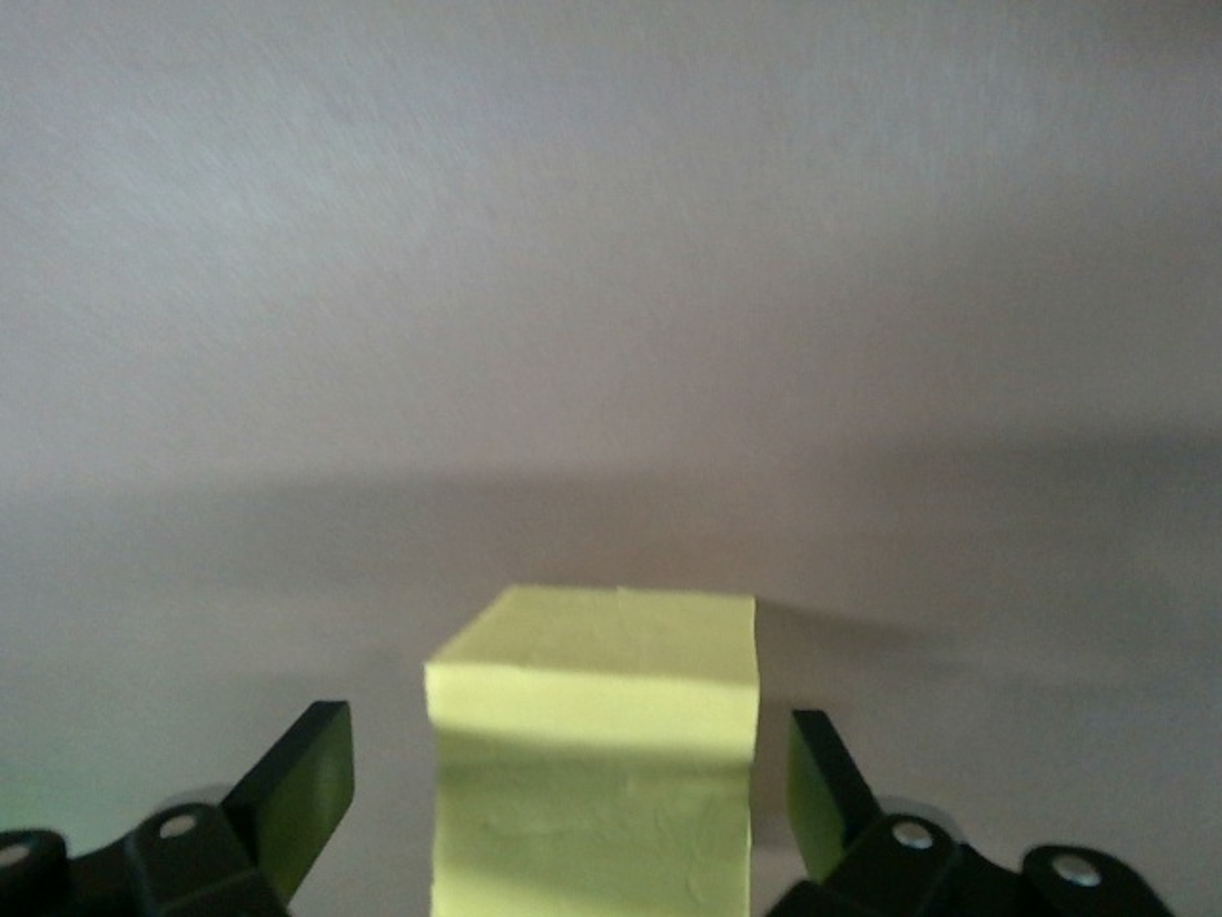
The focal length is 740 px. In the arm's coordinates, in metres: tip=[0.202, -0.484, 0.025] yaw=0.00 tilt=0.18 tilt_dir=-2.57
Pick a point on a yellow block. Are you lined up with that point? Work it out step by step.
Yellow block: at (592, 711)
Spot straight below the gripper: (570, 746)
Gap right in the picture ≈ 0.010 m
Gap up in the picture ≈ 0.022 m
Picture right, in the arm's axes = (cos(yaw), sin(yaw)) = (cos(0.00), sin(0.00)) = (1.000, 0.000)
Picture up, in the arm's axes = (-sin(yaw), cos(yaw)) = (0.000, 1.000)
Move = gap right × picture right + gap up × picture up = 0.010 × (1.000, 0.000) + 0.022 × (0.000, 1.000) = (0.010, 0.022) m
Target = tip + move = (0.202, -0.484) + (0.010, 0.022) = (0.212, -0.462) m
Length of the move = √(0.010² + 0.022²) = 0.024 m
Lined up (within 0.02 m)? 0.024 ≥ 0.02, so no
